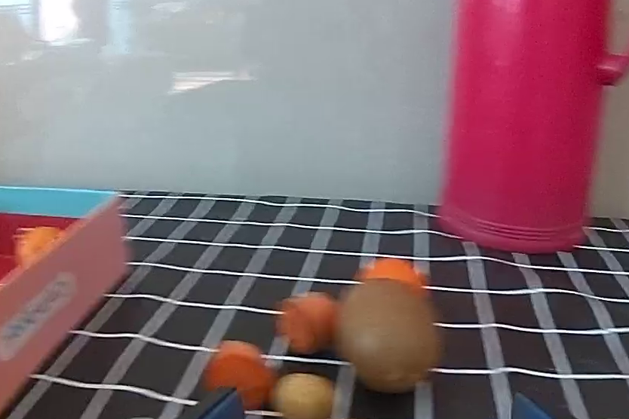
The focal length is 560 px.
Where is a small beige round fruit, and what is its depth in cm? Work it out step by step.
Position in the image: (303, 399)
Edge pixels: (272, 396), (332, 406)
Apparent size = √((332 - 272)² + (406 - 396)²) = 61 px
Physical size ≈ 2.6 cm
Depth = focal length × physical size / apparent size = 560 × 2.6 / 61 = 23.9 cm
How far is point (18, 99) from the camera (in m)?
0.526
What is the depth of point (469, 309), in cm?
34.4
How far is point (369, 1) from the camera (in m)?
0.481
